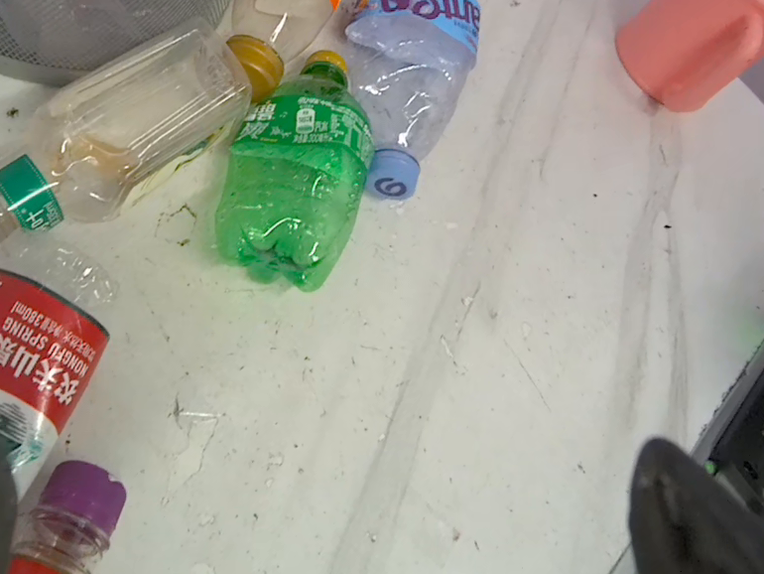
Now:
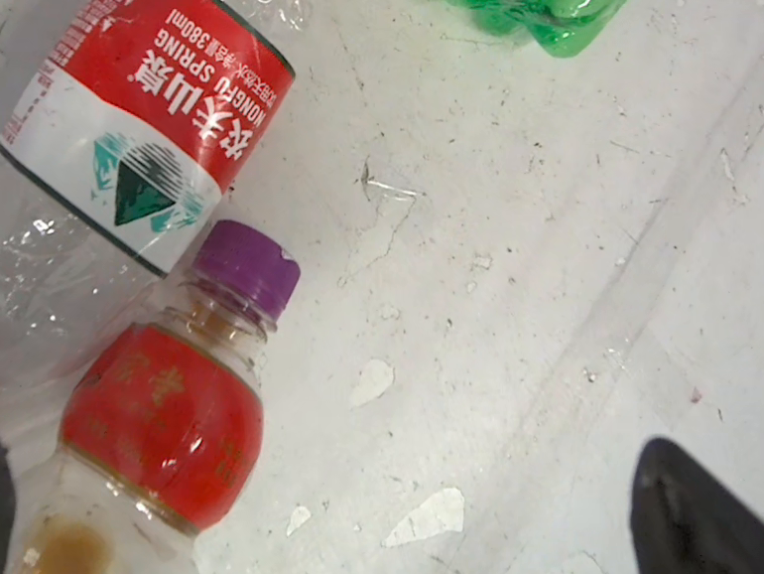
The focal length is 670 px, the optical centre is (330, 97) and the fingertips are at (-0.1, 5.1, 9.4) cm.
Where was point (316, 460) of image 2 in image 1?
out of view
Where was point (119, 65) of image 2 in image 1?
out of view
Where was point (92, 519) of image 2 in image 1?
out of view
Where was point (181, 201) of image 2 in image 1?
[26, 442]
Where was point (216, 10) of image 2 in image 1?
[48, 297]
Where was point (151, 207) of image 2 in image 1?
[3, 450]
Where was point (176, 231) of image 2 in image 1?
[23, 467]
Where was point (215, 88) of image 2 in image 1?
[49, 352]
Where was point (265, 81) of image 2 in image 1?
[86, 342]
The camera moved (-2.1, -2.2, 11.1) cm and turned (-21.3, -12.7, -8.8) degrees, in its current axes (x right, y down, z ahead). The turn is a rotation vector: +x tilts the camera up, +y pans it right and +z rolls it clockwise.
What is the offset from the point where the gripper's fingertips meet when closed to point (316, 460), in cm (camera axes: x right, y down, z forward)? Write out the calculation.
In image 1: out of view, so can't triangulate
Estimated depth ≈ 22.4 cm
Right of the camera ≈ -0.5 cm
Down from the camera ≈ 11.3 cm
Offset = (right, down, depth) − fingertips = (-0.5, 11.3, 22.4) − (-0.1, 5.1, 9.4) = (-0.4, 6.2, 13.0) cm
Would closing now pinch that exact spot? no
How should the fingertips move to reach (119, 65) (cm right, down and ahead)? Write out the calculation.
In image 1: out of view, so can't triangulate
Estimated depth ≈ 18.0 cm
Right of the camera = (x − centre x) × depth ÷ focal length = (119 − 330) × 18.0 ÷ 670 = -5.7 cm
Down from the camera = (y − centre y) × depth ÷ focal length = (65 − 97) × 18.0 ÷ 670 = -0.9 cm
Offset = (right, down, depth) − fingertips = (-5.7, -0.9, 18.0) − (-0.1, 5.1, 9.4) = (-5.6, -6.0, 8.6) cm
Would closing now pinch that exact spot? no
